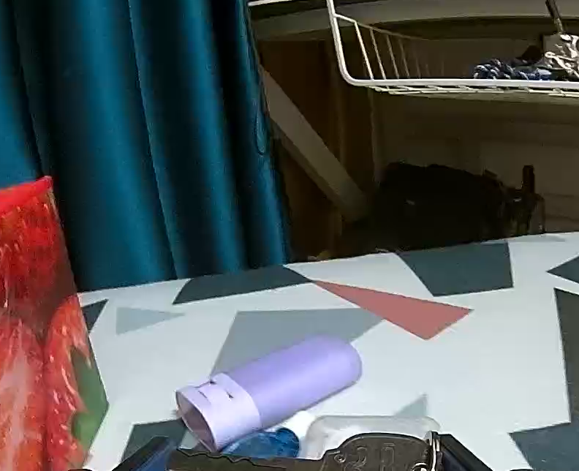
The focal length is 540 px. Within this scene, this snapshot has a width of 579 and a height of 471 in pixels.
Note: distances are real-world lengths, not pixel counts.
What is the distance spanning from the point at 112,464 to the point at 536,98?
487mm

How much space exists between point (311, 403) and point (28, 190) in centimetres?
17.1

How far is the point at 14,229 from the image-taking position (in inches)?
8.27

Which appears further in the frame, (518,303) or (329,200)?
(329,200)

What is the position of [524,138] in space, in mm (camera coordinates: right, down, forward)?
(444, -197, 977)

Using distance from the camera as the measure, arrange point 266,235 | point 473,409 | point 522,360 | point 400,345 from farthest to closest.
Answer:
point 266,235, point 400,345, point 522,360, point 473,409

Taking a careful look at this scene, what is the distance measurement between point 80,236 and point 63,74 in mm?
159

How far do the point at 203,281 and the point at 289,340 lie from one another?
154 mm

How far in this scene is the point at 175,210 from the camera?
1.963 ft

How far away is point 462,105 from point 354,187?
283mm

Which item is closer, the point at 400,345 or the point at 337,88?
the point at 400,345

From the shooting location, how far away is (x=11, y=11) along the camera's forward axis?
0.441 m

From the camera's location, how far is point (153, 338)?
37.4 cm

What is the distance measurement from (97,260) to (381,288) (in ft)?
0.913

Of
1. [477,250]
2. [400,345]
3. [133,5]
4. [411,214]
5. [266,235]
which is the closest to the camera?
[400,345]

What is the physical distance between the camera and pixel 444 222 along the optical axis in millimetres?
839

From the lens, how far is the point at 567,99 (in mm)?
484

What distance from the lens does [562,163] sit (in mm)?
944

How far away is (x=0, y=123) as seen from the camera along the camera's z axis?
45.9 cm

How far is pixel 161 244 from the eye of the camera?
1.757 feet

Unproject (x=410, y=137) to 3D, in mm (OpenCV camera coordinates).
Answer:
(245, -206, 1103)

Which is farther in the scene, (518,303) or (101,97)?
(101,97)

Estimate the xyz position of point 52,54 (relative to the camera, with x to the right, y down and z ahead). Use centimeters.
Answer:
(-22.0, -17.6, 46.5)
